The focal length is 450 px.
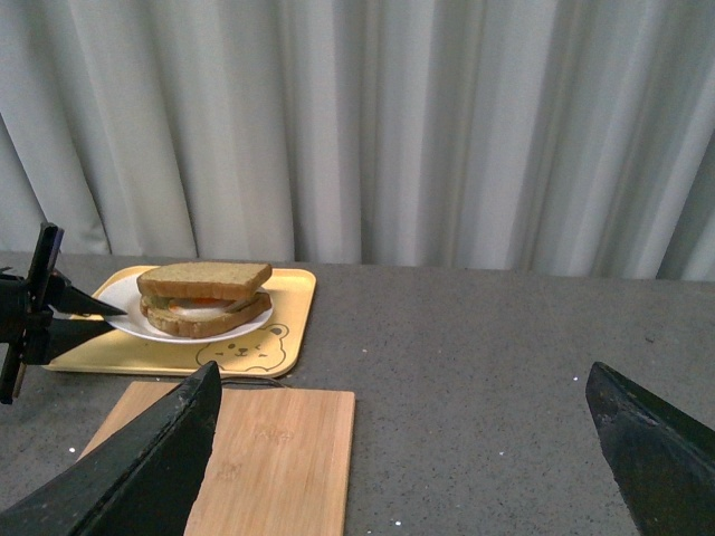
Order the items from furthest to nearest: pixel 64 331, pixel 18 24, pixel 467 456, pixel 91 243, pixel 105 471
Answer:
1. pixel 91 243
2. pixel 18 24
3. pixel 64 331
4. pixel 467 456
5. pixel 105 471

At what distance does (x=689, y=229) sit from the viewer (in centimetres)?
67.2

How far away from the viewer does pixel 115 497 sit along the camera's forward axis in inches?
2.50

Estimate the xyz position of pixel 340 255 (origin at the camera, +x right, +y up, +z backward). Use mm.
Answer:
(-29, 30, -724)

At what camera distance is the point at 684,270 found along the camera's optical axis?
70.0cm

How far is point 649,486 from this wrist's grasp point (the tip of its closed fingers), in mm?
52

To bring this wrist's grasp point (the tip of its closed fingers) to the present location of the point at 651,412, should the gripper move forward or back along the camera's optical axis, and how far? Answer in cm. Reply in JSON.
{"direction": "back", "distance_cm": 2.0}

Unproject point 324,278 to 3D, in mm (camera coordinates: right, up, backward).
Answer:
(-52, -8, -693)

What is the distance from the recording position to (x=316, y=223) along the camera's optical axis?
70.8cm

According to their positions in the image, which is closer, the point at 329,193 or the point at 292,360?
the point at 292,360

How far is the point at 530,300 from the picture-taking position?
0.632m

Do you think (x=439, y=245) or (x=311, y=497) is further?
(x=439, y=245)

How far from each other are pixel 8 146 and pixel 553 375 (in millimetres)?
816

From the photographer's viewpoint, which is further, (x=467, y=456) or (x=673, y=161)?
(x=673, y=161)

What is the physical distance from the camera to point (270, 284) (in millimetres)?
670

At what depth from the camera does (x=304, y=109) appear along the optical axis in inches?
24.61

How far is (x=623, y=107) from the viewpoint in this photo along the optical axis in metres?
0.576

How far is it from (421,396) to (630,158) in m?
0.467

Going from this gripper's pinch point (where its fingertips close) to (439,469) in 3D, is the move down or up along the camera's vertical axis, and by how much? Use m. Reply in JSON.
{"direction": "down", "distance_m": 0.152}

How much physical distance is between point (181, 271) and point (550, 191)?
54.3 centimetres

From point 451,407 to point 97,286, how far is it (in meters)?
0.542

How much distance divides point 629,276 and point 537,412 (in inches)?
15.27

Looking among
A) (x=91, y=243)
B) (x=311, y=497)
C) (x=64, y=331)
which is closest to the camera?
(x=311, y=497)

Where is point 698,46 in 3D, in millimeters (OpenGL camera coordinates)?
(428, 286, -555)

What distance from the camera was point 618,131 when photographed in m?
0.593

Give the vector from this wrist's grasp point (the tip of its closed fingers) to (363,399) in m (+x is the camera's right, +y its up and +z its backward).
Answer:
(-0.002, -0.110, -0.367)

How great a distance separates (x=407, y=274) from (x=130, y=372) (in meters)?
0.407
